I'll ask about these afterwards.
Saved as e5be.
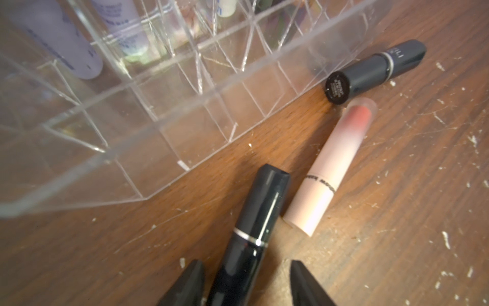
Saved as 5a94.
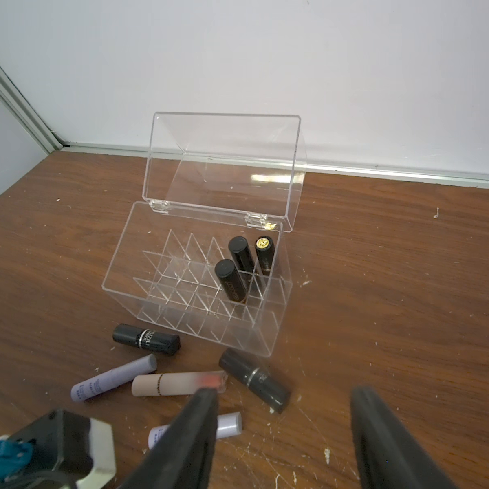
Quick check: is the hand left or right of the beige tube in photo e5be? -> Left
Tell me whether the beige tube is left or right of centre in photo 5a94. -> Left
